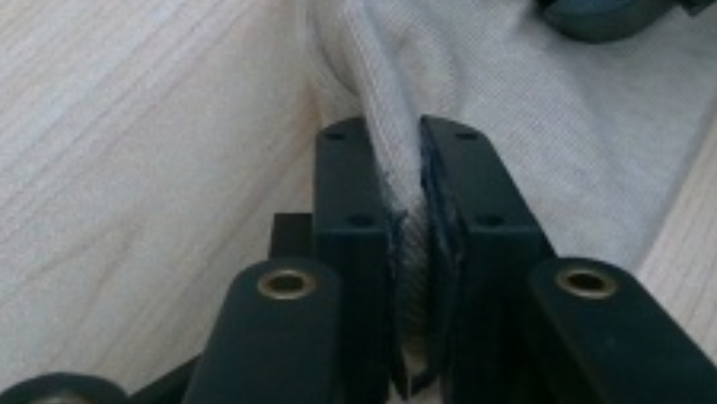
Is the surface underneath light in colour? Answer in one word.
Yes

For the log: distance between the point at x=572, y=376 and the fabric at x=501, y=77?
6 cm

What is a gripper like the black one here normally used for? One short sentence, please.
It is used for grasping and holding objects.

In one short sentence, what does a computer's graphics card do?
It produces the images that are shown on the screen.

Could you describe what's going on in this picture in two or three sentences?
A black robotic gripper is pinching a fold of light grey-beige fabric between its two jaws. The fabric lies on a pale surface with a wood grain pattern. Part of another dark object is visible at the top right.

